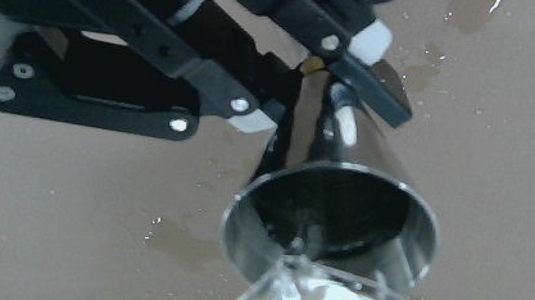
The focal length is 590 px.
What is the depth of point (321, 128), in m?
0.138
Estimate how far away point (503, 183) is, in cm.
33.4
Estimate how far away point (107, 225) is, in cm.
39.8
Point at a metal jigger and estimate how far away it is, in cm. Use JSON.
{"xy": [330, 199], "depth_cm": 14.5}
